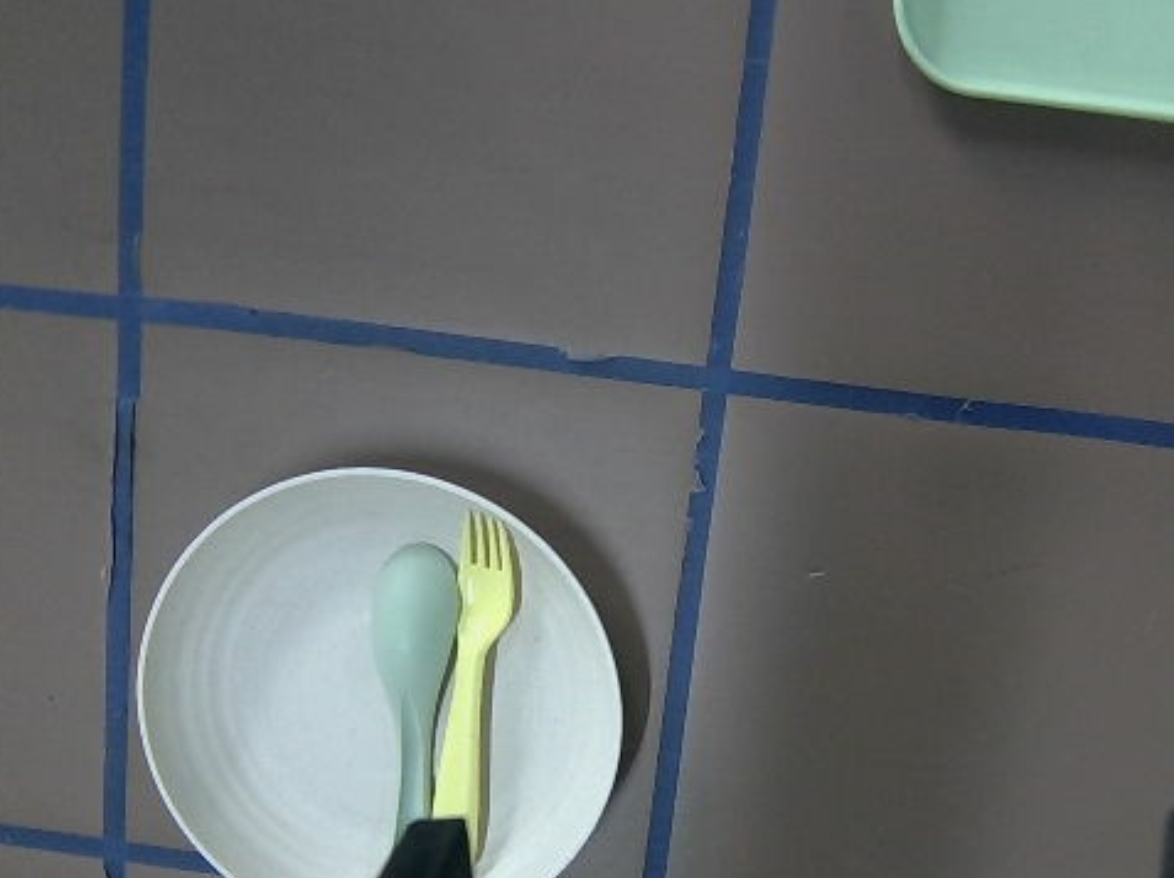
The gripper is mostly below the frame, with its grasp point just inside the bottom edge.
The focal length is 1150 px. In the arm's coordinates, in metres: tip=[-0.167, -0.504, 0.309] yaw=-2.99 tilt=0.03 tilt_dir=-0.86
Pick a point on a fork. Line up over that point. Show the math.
Fork: at (491, 569)
Where the gripper would land: (790, 523)
Error right in the picture ≈ -0.122 m
Error up in the picture ≈ -0.016 m
Picture right, in the arm's axes = (cos(yaw), sin(yaw)) = (cos(-2.99), sin(-2.99)) = (-0.989, -0.151)
Picture up, in the arm's axes = (-sin(yaw), cos(yaw)) = (0.151, -0.989)
Move = error right × picture right + error up × picture up = -0.122 × (-0.989, -0.151) + (-0.016) × (0.151, -0.989) = (0.118, 0.034) m
New position = tip + move = (-0.167, -0.504) + (0.118, 0.034) = (-0.049, -0.470) m
Length of the move = √(0.118² + 0.034²) = 0.123 m
Lined up already (within 0.02 m)? 0.123 ≥ 0.02, so no
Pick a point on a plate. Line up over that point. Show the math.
Plate: at (271, 741)
Where the gripper would land: (790, 523)
Error right in the picture ≈ -0.223 m
Error up in the picture ≈ -0.092 m
Picture right, in the arm's axes = (cos(yaw), sin(yaw)) = (cos(-2.99), sin(-2.99)) = (-0.989, -0.151)
Picture up, in the arm's axes = (-sin(yaw), cos(yaw)) = (0.151, -0.989)
Move = error right × picture right + error up × picture up = -0.223 × (-0.989, -0.151) + (-0.092) × (0.151, -0.989) = (0.207, 0.125) m
New position = tip + move = (-0.167, -0.504) + (0.207, 0.125) = (0.040, -0.379) m
Length of the move = √(0.207² + 0.125²) = 0.242 m
Lined up already (within 0.02 m)? 0.242 ≥ 0.02, so no
